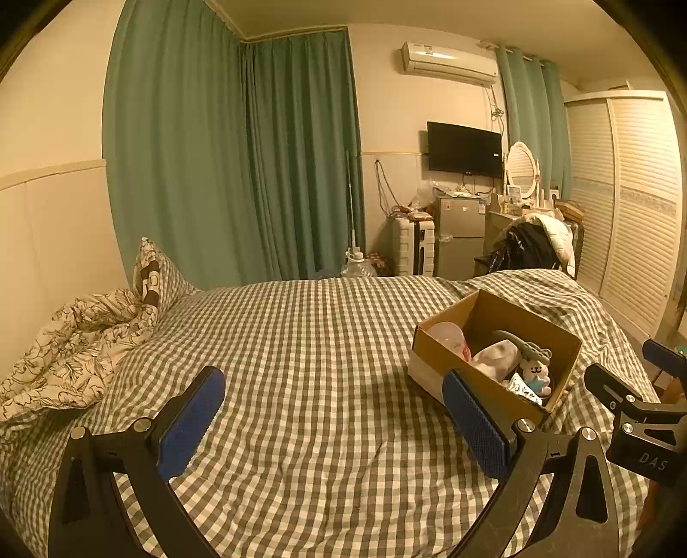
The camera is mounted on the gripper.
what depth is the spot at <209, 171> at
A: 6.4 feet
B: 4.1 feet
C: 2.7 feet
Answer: B
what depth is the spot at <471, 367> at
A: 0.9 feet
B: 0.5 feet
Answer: A
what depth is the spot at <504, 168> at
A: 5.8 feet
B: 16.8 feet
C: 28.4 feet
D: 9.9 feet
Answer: A
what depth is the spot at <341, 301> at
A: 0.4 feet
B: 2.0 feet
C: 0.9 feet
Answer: B
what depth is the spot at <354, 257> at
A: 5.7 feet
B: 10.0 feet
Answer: A
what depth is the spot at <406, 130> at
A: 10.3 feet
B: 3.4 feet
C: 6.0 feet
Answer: C
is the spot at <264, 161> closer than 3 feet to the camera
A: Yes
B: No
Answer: B
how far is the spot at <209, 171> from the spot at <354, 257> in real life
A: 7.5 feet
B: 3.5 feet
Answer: B
